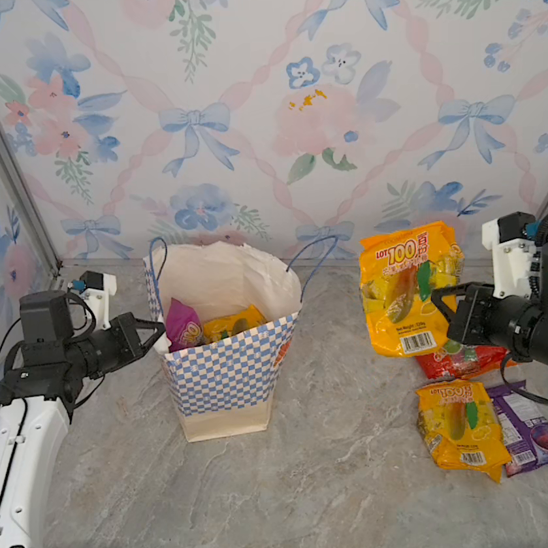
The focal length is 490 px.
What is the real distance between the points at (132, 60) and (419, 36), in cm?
51.8
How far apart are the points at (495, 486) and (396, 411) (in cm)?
21.3
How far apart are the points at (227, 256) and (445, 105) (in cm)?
52.4
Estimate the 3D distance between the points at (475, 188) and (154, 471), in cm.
92.4
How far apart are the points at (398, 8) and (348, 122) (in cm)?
21.1
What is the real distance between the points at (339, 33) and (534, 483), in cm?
88.1
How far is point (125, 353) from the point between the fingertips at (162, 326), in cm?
10.7
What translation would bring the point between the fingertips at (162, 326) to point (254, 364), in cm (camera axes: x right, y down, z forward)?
14.8, 6.4, 2.4
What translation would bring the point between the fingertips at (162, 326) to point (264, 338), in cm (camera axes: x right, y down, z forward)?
16.5, 2.0, 0.5
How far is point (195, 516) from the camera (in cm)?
84.8
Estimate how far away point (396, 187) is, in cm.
111.2
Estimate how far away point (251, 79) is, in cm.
92.4
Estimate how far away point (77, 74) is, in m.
0.910
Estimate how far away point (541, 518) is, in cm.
84.8
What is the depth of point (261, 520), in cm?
84.5
